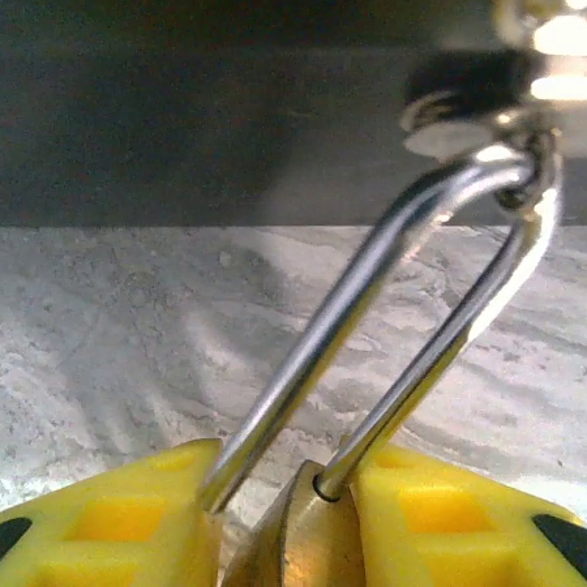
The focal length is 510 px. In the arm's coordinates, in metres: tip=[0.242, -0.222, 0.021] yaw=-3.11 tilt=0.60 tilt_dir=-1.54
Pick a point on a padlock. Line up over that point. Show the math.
Padlock: at (295, 535)
Going straight down, the gripper lands at: (277, 467)
Offset right in the picture ≈ 0.002 m
Offset up in the picture ≈ -0.005 m
Picture right, in the arm's axes = (cos(yaw), sin(yaw)) = (cos(-3.11), sin(-3.11)) = (-1.000, -0.032)
Picture up, in the arm's axes = (-sin(yaw), cos(yaw)) = (0.032, -1.000)
Move = offset right × picture right + offset up × picture up = 0.002 × (-1.000, -0.032) + (-0.005) × (0.032, -1.000) = (-0.002, 0.005) m
Target = tip + move = (0.242, -0.222) + (-0.002, 0.005) = (0.240, -0.217) m
Distance to move = √((-0.002)² + 0.005²) = 0.005 m
Already lined up (within 0.02 m)? 0.005 < 0.02, so yes
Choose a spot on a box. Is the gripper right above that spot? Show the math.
Box: at (172, 118)
Going straight down, the gripper lands at: (277, 467)
Offset right in the picture ≈ -0.012 m
Offset up in the picture ≈ 0.046 m
Picture right, in the arm's axes = (cos(yaw), sin(yaw)) = (cos(-3.11), sin(-3.11)) = (-1.000, -0.032)
Picture up, in the arm's axes = (-sin(yaw), cos(yaw)) = (0.032, -1.000)
Move = offset right × picture right + offset up × picture up = -0.012 × (-1.000, -0.032) + 0.046 × (0.032, -1.000) = (0.013, -0.046) m
Target = tip + move = (0.242, -0.222) + (0.013, -0.046) = (0.255, -0.268) m
Distance to move = √(0.013² + (-0.046)²) = 0.048 m
Lined up (within 0.02 m)? 0.048 ≥ 0.02, so no
